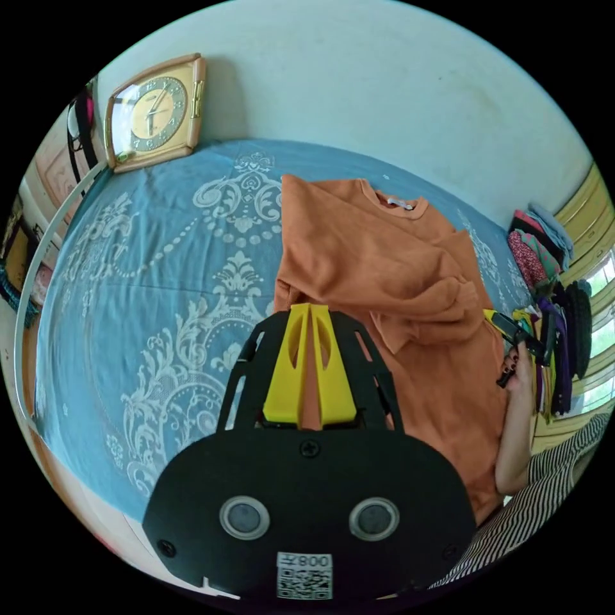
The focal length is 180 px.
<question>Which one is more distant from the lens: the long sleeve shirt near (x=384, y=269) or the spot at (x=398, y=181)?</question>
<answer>the spot at (x=398, y=181)</answer>
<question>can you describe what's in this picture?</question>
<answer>a fisheye view shows a black and yellow gripper over an orange sweatshirt on a blue patterned bedspread, with a clock against the wall and a person holding another gripper on the right.</answer>
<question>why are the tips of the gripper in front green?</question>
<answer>they're actually yellow, not green.</answer>
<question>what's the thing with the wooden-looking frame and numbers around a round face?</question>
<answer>it's an analog clock.</answer>
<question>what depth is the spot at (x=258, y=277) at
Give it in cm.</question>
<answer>30 cm</answer>
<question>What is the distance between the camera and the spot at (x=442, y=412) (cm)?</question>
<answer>26 cm</answer>
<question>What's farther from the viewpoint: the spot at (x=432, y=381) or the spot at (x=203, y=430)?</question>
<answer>the spot at (x=432, y=381)</answer>
